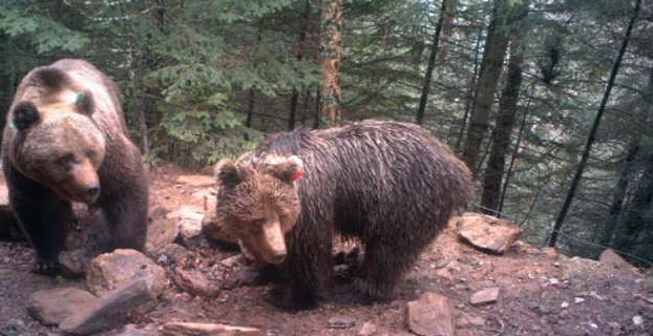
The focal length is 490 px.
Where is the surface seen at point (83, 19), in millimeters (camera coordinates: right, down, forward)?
(-3879, -2371, 7748)

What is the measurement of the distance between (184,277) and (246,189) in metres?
1.30

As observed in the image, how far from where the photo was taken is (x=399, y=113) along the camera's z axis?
34.5ft

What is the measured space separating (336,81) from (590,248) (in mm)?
6347

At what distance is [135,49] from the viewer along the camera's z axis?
7436 mm

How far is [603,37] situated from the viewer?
8737mm

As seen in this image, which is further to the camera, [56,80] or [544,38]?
[544,38]

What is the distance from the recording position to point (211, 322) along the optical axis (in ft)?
12.9

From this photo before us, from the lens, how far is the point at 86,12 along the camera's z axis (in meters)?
7.20

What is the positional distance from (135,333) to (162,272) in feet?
2.91

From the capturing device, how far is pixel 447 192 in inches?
178

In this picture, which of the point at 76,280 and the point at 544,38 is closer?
the point at 76,280

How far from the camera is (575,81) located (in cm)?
926

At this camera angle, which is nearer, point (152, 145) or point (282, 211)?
point (282, 211)

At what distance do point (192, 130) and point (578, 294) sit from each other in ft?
17.8

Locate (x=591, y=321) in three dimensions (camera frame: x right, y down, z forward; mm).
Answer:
(2231, 1294, 4159)

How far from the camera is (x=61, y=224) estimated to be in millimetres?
4511

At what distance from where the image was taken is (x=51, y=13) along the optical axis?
294 inches

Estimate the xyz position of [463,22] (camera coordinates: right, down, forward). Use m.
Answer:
(3.01, -3.19, 10.76)

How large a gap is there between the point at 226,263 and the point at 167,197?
6.96 feet

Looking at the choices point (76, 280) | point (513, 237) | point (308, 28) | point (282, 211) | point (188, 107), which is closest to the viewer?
point (282, 211)

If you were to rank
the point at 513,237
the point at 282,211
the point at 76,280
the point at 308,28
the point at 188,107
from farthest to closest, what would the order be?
the point at 308,28 > the point at 188,107 > the point at 513,237 > the point at 76,280 > the point at 282,211

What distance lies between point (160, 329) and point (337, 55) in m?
5.10
